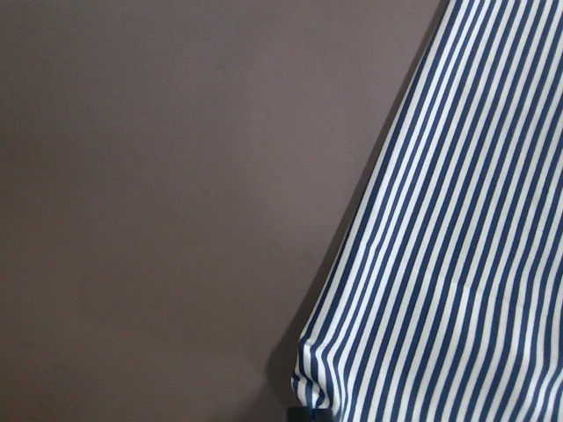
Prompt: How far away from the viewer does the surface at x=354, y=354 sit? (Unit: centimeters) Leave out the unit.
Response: 19.3

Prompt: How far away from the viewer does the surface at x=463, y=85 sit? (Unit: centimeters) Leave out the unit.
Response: 21.0

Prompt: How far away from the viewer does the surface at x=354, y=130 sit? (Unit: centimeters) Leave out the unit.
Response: 20.8

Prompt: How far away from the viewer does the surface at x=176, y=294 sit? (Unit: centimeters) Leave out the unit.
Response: 19.9

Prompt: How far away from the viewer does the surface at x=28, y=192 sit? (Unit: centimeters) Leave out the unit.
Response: 20.5

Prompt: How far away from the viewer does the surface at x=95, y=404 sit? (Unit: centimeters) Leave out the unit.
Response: 19.3

